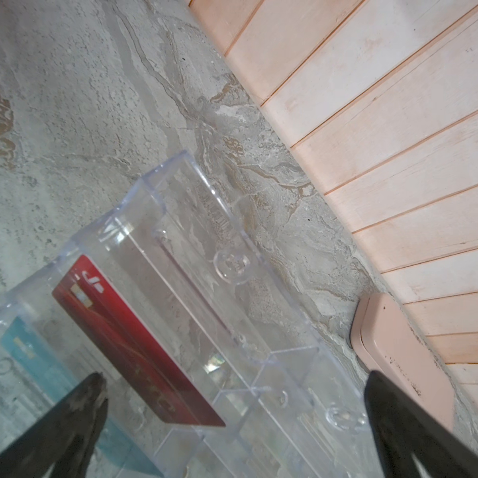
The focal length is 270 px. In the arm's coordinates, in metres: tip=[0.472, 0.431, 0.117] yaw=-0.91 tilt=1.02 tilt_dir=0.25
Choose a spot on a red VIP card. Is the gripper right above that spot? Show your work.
Red VIP card: pixel (94, 304)
Where the gripper would land: (154, 379)
Gap right in the image ~ -0.048 m
Gap up in the image ~ 0.027 m
Image right, in the arm's axes = (cos(yaw), sin(yaw)) = (cos(-0.91), sin(-0.91)) = (0.614, -0.790)
Image up, in the arm's axes = (-sin(yaw), cos(yaw)) = (0.790, 0.614)
Move = gap right * image right + gap up * image up = -0.048 * (0.614, -0.790) + 0.027 * (0.790, 0.614) = (-0.008, 0.054) m
Target = tip + move = (0.472, 0.431) + (-0.008, 0.054) = (0.464, 0.485) m
Distance to move = sqrt((-0.008)**2 + 0.054**2) = 0.055 m
Lined up (within 0.02 m)? 0.055 >= 0.02, so no
